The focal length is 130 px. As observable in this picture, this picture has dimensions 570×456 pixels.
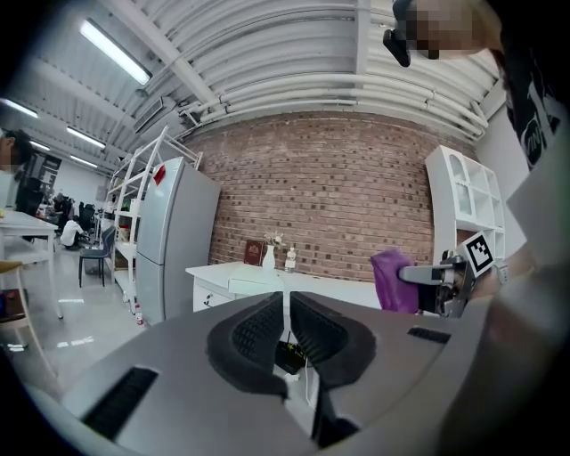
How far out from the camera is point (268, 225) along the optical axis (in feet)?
4.103

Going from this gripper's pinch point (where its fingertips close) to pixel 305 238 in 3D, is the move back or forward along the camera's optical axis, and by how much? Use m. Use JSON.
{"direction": "forward", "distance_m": 1.040}

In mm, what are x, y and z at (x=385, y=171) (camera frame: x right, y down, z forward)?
(949, -519, 1044)

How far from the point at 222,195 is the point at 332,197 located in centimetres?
118.4

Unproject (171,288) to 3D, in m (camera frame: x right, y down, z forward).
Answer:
(-0.928, 0.509, 0.856)

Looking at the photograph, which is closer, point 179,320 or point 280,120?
point 179,320

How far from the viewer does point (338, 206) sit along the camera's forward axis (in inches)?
43.96

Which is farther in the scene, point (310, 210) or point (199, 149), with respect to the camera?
point (199, 149)

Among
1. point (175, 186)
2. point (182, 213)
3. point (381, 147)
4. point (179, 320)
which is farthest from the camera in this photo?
point (381, 147)

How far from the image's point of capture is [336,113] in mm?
1251

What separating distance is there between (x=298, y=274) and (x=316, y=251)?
0.245 meters

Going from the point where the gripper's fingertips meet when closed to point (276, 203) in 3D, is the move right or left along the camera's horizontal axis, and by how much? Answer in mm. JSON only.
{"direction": "left", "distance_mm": 83}

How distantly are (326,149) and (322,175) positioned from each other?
1.002ft

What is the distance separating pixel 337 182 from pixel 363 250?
0.646 meters

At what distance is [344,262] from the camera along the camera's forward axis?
1.041m

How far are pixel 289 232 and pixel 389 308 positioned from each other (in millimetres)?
1018

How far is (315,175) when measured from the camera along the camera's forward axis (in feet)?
3.953

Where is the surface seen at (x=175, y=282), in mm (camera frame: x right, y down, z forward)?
(-914, 473, 894)

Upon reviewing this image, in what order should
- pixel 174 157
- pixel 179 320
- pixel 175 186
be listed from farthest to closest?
pixel 174 157, pixel 175 186, pixel 179 320

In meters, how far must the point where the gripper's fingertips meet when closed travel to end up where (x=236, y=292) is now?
0.523

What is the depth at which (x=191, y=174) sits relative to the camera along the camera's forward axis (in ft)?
3.233

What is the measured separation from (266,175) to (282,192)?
0.280m

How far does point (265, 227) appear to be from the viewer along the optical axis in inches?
49.38

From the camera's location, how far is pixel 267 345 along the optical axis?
3.02 inches

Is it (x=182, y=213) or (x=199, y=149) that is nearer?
(x=182, y=213)

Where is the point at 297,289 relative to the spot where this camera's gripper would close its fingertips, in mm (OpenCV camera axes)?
(61, 294, 583)

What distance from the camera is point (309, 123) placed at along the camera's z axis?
1.311 meters
